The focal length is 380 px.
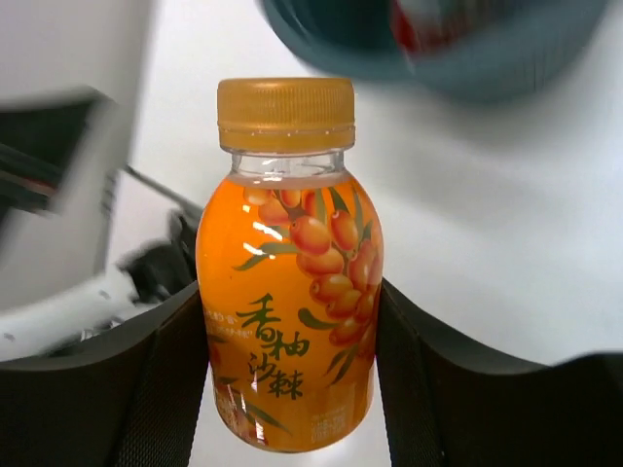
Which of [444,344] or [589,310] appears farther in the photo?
[589,310]

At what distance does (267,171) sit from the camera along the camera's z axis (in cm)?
10.2

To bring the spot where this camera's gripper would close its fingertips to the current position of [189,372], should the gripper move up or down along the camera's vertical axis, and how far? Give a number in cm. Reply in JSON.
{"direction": "down", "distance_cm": 2.2}

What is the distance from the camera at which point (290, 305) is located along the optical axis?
10.1 centimetres

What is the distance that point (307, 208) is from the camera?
0.100 m

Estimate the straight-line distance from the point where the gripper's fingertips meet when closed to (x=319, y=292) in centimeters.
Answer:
4.9

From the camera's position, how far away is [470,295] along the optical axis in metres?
0.409

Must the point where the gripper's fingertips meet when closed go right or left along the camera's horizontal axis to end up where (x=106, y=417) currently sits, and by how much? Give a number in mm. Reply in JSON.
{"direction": "left", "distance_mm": 30}

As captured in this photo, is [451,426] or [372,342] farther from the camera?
[372,342]

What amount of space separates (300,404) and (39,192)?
0.277m

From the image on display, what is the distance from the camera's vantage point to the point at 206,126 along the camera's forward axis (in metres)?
0.591

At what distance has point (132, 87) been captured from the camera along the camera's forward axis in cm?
72.7

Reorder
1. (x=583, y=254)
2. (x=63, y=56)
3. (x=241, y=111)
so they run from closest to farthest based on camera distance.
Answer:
(x=241, y=111) → (x=583, y=254) → (x=63, y=56)

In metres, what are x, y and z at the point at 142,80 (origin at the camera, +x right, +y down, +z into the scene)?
(-0.297, -0.279, 0.662)

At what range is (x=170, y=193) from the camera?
2.157 feet

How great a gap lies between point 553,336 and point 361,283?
1.161ft

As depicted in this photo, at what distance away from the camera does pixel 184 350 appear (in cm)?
10.6

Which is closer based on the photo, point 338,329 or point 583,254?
point 338,329

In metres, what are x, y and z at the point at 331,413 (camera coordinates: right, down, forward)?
(0.006, 0.053, 0.116)

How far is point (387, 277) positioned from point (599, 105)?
263 millimetres

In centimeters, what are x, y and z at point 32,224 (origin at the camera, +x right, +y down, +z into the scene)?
(-51.4, -2.8, 69.3)

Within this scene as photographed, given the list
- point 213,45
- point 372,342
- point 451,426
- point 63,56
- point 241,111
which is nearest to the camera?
point 451,426

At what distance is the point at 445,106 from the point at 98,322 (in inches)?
19.23

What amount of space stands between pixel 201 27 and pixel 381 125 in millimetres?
339

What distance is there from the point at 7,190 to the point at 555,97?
0.460 meters

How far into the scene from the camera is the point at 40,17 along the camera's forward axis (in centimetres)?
56.9

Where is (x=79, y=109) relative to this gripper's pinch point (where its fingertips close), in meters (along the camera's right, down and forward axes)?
(-0.172, -0.116, 0.140)
